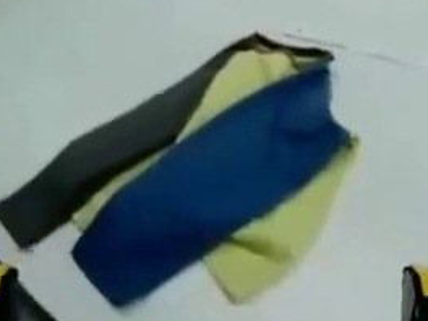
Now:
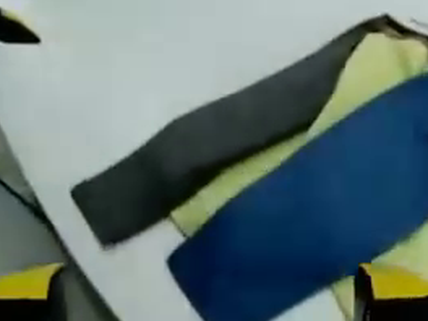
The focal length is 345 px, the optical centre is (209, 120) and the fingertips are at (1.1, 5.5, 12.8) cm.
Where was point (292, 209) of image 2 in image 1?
[163, 203]
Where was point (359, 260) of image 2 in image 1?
[223, 236]
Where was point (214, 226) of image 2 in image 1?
[102, 221]
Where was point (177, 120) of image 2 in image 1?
[76, 140]
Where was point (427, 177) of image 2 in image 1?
[282, 166]
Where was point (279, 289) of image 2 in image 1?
[159, 265]
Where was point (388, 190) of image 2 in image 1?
[244, 179]
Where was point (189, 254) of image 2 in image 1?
[87, 245]
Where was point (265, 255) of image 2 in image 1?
[143, 238]
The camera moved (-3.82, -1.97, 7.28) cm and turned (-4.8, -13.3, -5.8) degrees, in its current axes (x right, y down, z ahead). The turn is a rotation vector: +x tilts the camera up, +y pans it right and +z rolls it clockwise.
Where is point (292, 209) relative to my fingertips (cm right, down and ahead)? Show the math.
Same point in image 1: (163, 203)
Lens distortion: too large to triangulate
Estimated depth ~ 23.6 cm
Right of the camera ~ 5.9 cm
Down from the camera ~ 6.4 cm
Offset = (right, down, depth) - fingertips = (5.9, 6.4, 23.6) - (1.1, 5.5, 12.8) = (4.8, 0.9, 10.8) cm
Between the fingers? no
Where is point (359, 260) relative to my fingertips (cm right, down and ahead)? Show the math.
Same point in image 1: (223, 236)
Lens distortion: too large to triangulate
Estimated depth ~ 21.3 cm
Right of the camera ~ 10.6 cm
Down from the camera ~ 9.9 cm
Offset = (right, down, depth) - fingertips = (10.6, 9.9, 21.3) - (1.1, 5.5, 12.8) = (9.5, 4.4, 8.5) cm
Between the fingers? no
